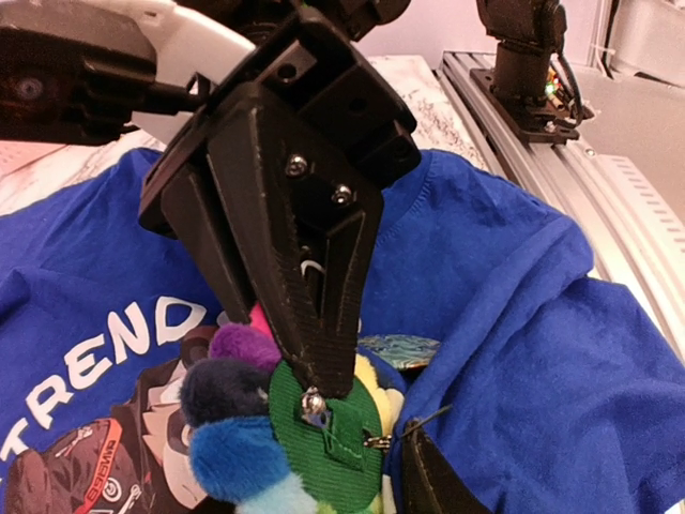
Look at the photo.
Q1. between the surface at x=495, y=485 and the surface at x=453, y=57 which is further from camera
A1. surface at x=453, y=57

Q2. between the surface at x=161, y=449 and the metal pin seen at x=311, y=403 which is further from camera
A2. surface at x=161, y=449

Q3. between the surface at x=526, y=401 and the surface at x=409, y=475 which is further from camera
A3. surface at x=526, y=401

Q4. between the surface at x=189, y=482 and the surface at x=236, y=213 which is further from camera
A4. surface at x=189, y=482

